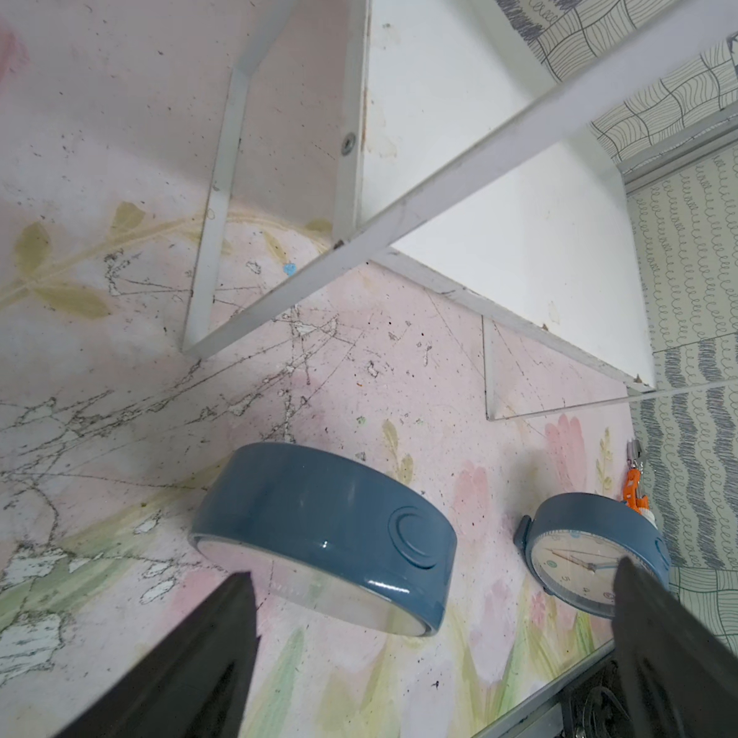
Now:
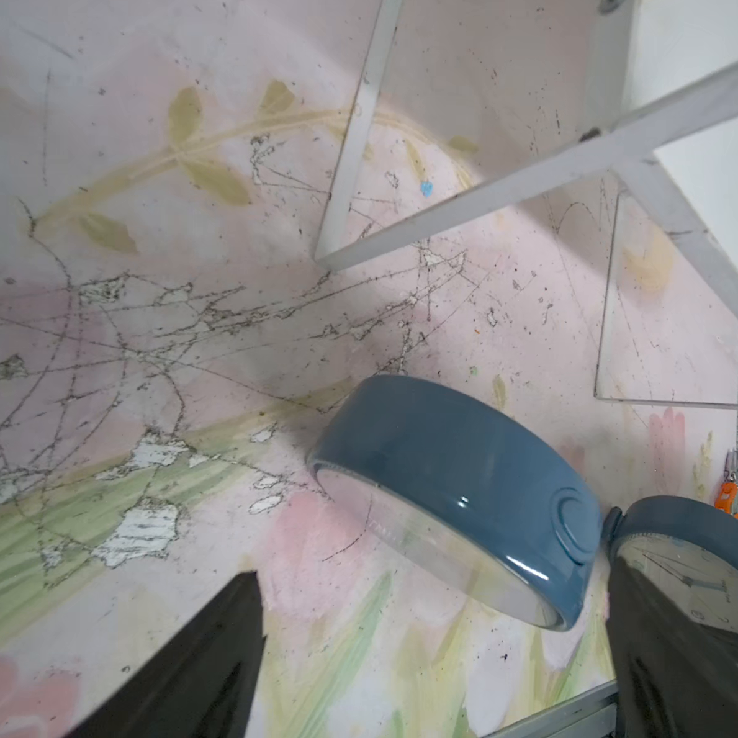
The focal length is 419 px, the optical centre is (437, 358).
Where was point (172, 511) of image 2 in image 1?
[55, 619]
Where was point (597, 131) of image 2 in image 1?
[342, 242]
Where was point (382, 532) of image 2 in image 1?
[287, 591]
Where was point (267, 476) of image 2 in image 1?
[156, 563]
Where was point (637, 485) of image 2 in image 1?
[543, 490]
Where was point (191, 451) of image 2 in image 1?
[70, 556]
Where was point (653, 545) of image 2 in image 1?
[557, 542]
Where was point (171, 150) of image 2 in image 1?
[21, 281]
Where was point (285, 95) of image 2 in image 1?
[136, 214]
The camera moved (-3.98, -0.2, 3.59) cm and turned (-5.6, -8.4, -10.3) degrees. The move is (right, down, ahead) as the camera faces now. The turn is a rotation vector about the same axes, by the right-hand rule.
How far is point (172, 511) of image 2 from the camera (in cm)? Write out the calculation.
In image 1: (55, 619)
Lens distortion: small, but non-square pixels can throw off triangulation
Estimated depth ≈ 17.4 cm
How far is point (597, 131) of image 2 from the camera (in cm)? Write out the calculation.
In image 1: (342, 242)
Lens distortion: small, but non-square pixels can throw off triangulation
Estimated depth ≈ 9.6 cm
